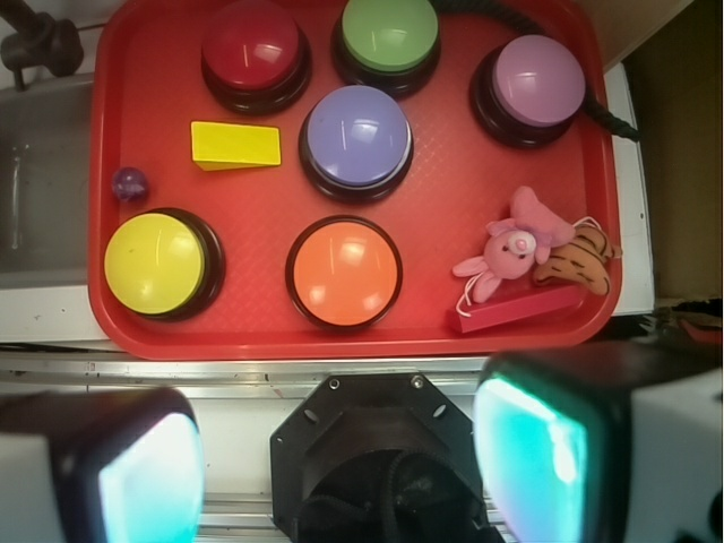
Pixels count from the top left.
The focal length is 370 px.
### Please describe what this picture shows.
The picture shows a view from above a gripper of a tray holding several colourful dome-shaped buttons, along with small toys and blocks.

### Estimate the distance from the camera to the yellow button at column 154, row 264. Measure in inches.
9.5 inches

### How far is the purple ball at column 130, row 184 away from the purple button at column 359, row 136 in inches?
6.8 inches

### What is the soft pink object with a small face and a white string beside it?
It is a small plush animal toy.

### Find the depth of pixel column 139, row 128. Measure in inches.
11.3 inches

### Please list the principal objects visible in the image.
Tray, push buttons, blocks, small ball, plush toys, dark rope, gripper.

